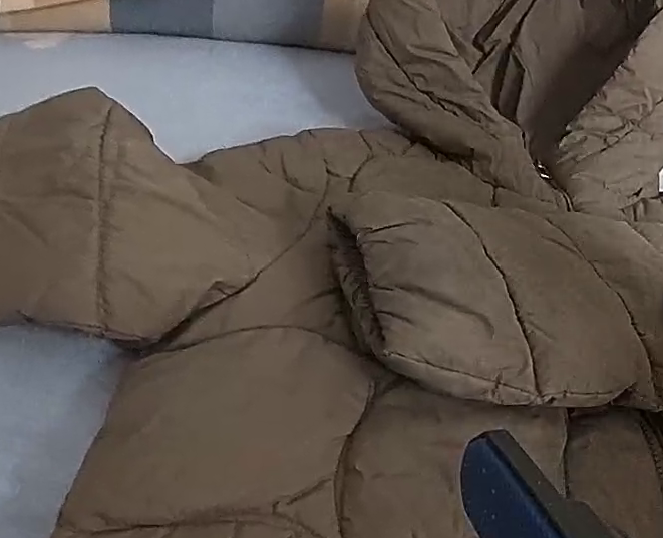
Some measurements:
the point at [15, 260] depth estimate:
28 cm
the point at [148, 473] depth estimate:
22 cm
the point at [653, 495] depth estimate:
24 cm
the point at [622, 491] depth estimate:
24 cm
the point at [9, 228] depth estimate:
29 cm
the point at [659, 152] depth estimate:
48 cm
